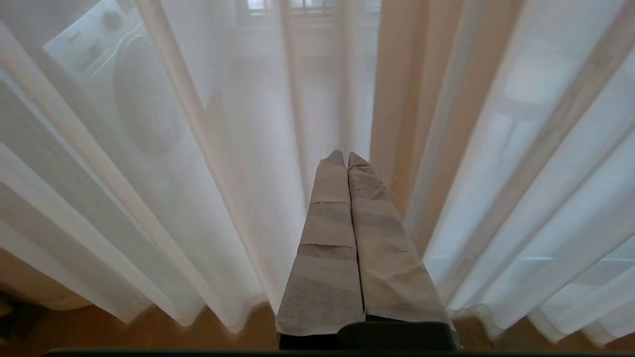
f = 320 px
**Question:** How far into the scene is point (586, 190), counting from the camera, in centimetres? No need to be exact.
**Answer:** 63 centimetres

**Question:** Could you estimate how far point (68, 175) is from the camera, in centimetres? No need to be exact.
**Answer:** 71 centimetres

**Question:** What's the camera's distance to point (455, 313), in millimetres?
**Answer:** 1089 millimetres

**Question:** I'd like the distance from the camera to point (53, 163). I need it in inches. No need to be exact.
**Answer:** 27 inches

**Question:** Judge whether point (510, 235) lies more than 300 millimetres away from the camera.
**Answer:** Yes

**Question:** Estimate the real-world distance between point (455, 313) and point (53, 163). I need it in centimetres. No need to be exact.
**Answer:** 121 centimetres

